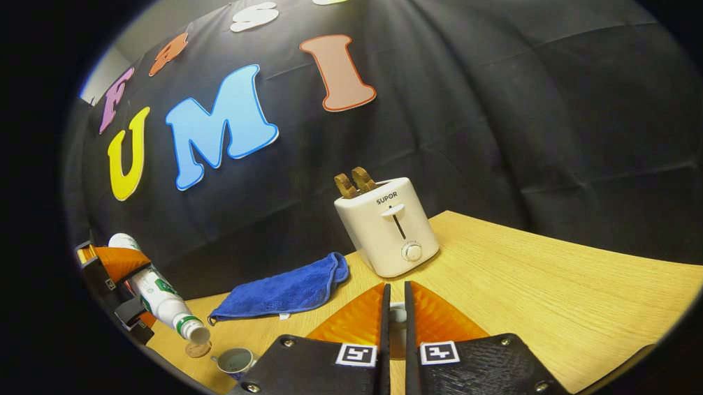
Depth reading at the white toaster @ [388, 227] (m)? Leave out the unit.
0.346

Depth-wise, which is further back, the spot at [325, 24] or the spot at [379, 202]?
spot at [325, 24]

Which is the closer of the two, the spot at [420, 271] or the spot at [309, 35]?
spot at [420, 271]

